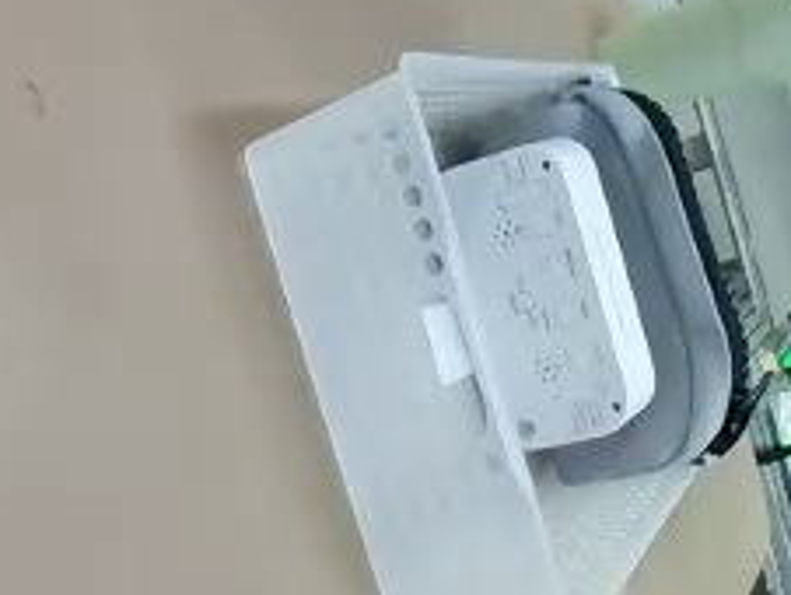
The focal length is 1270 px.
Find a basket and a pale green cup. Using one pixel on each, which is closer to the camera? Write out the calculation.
Basket: pixel (372, 285), depth ≈ 43.7 cm
Pale green cup: pixel (719, 43), depth ≈ 87.6 cm
Depths: 43.7 < 87.6
Answer: basket
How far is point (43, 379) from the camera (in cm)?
33.3
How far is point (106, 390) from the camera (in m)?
0.357
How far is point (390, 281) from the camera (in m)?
0.433
